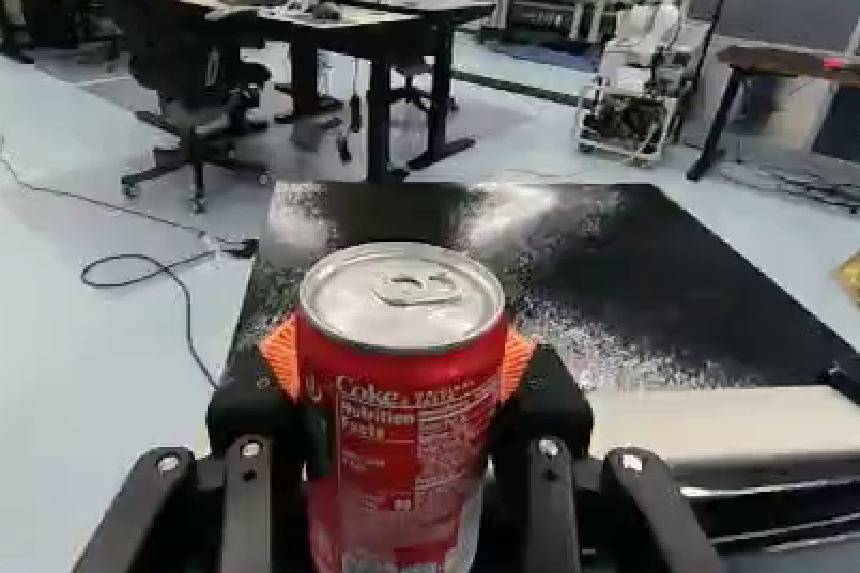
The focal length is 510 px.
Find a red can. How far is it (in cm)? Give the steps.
Position in the image: (403, 447)
Opposite edges: (311, 429), (486, 429)
Apparent size = 486 − 311 = 175 px
Physical size ≈ 4.6 cm
Distance = focal length × physical size / apparent size = 510 × 4.6 / 175 = 13.4 cm
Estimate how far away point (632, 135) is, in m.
2.930
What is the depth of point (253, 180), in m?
2.465
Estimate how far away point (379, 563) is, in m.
0.147
